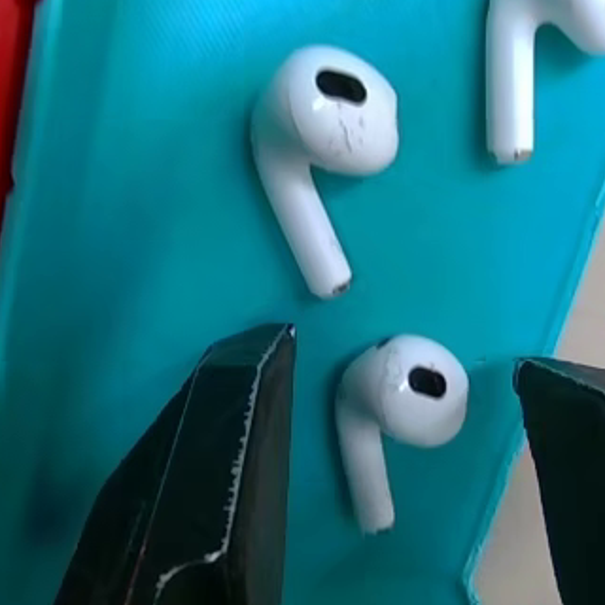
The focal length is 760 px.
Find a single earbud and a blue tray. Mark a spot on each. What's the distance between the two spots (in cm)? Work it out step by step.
Single earbud: pixel (396, 407), depth: about 9.7 cm
Blue tray: pixel (140, 258), depth: about 9.4 cm
Offset across the image: about 3.7 cm
Depth offset = 9.7 - 9.4 = 0.3 cm
Straight-line distance = sqrt(offset across the image^2 + depth offset^2) = sqrt(3.7^2 + 0.3^2) = 3.7 cm
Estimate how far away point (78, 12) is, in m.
0.070
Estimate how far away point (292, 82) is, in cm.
8.4
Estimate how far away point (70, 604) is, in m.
0.063
